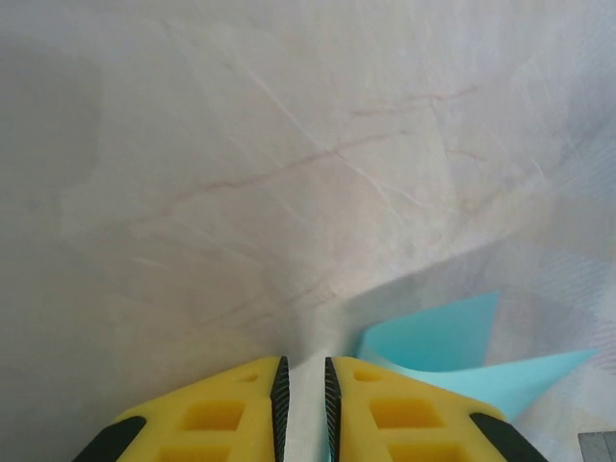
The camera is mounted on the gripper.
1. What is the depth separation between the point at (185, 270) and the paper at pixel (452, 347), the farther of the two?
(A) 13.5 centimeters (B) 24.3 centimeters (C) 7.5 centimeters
(C) 7.5 centimeters
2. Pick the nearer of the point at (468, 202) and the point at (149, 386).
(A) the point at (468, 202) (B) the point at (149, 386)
(B) the point at (149, 386)
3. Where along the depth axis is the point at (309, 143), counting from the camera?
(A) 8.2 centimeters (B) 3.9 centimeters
(A) 8.2 centimeters
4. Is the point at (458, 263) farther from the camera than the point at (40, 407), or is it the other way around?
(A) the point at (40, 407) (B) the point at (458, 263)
(B) the point at (458, 263)
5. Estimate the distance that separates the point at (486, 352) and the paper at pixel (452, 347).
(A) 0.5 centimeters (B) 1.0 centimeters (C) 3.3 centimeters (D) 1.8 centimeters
(C) 3.3 centimeters
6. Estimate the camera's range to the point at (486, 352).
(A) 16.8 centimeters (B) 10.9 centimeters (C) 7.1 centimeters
(A) 16.8 centimeters
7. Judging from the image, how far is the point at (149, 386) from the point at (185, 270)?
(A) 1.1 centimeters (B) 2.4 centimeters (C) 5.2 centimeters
(B) 2.4 centimeters
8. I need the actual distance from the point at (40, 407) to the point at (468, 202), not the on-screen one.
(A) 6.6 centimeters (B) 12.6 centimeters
(B) 12.6 centimeters
